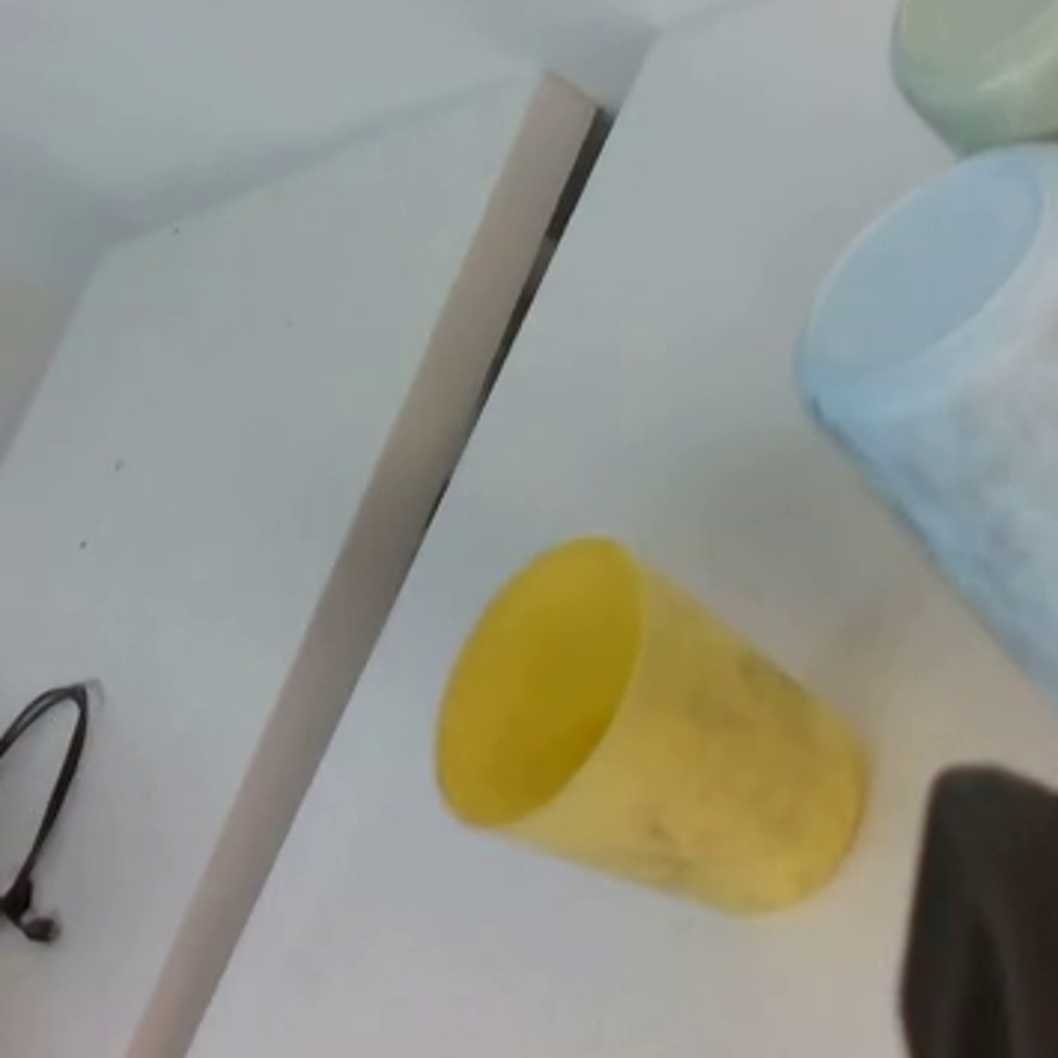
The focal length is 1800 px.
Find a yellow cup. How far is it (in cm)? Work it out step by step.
Pixel: (621, 734)
Opposite edges: (461, 655), (864, 794)
Apparent span = √((864 - 461)² + (794 - 655)²) = 426 px
Physical span ≈ 10.6 cm
Depth = focal length · physical span / apparent span = 1800 · 10.6 / 426 = 44.8 cm
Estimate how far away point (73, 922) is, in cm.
85.1
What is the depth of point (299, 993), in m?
0.639
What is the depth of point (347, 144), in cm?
106.1
